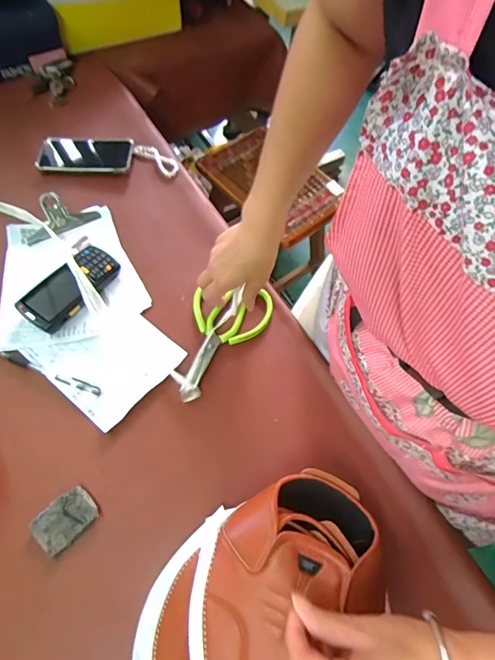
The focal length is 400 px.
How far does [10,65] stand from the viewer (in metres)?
0.801

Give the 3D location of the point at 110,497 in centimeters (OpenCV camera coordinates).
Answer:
(-16.5, 20.2, 48.7)

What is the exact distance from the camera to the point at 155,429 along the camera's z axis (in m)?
0.526

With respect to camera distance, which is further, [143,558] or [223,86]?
[223,86]

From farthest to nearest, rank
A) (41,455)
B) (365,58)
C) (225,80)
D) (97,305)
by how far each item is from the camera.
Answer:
1. (225,80)
2. (97,305)
3. (41,455)
4. (365,58)

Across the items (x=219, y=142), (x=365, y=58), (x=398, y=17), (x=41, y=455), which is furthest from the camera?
(x=219, y=142)

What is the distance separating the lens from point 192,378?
21.49 inches

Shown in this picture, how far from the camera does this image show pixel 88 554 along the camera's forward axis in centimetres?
46.1

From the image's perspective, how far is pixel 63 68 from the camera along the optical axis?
83.7cm

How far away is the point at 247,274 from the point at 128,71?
691mm

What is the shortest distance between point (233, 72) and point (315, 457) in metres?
0.995

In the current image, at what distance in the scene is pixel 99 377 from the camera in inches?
21.63

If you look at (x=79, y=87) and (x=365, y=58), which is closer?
(x=365, y=58)

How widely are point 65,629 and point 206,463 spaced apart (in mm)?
224

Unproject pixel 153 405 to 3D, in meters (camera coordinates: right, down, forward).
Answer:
(-0.125, 0.100, 0.537)

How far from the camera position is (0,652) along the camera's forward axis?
0.425m

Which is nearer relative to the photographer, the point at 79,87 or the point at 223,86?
the point at 79,87

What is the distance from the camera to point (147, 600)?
44.2 centimetres

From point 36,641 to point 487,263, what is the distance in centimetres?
55.1

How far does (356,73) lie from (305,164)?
9.5cm

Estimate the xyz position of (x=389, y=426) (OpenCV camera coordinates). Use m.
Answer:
(0.128, 0.087, 0.365)

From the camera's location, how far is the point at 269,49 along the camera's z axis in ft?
3.568

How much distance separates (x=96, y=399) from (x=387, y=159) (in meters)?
0.465
